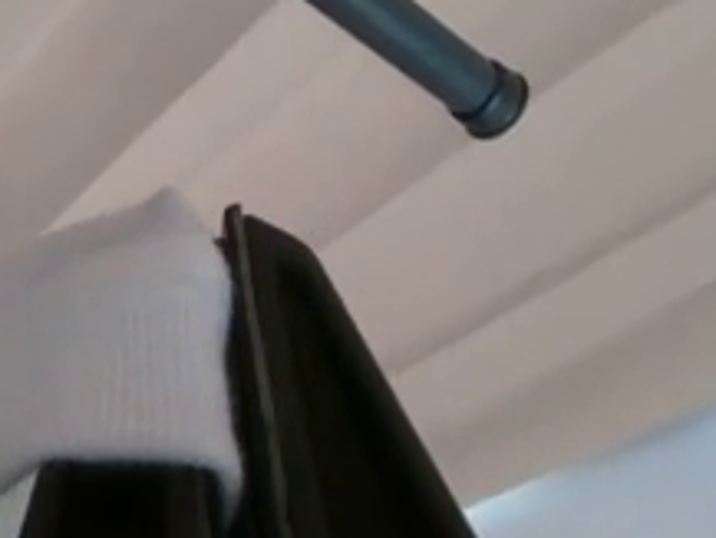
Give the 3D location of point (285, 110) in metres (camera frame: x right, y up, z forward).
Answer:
(-0.051, 0.107, 0.728)

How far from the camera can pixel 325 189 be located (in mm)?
796

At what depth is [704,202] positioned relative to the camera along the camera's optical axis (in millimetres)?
836

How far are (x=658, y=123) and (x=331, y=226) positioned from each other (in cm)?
23.1

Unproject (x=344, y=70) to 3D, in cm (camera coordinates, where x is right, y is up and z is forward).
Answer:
(-1.1, 12.7, 70.6)

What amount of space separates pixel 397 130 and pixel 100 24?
215mm

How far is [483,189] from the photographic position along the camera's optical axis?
2.649 feet

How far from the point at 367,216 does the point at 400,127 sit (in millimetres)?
94

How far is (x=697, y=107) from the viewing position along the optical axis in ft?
2.499

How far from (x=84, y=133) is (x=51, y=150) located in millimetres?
32

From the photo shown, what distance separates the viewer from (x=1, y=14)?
25.26 inches

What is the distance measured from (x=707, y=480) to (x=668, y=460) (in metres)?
0.040

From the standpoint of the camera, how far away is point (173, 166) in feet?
2.489

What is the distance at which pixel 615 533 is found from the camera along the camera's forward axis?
1.082 m

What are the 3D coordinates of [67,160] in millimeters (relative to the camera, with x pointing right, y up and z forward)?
(-208, 79, 747)

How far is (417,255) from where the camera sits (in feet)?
2.829

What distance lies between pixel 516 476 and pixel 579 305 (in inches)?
11.26

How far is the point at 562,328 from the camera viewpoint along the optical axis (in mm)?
947
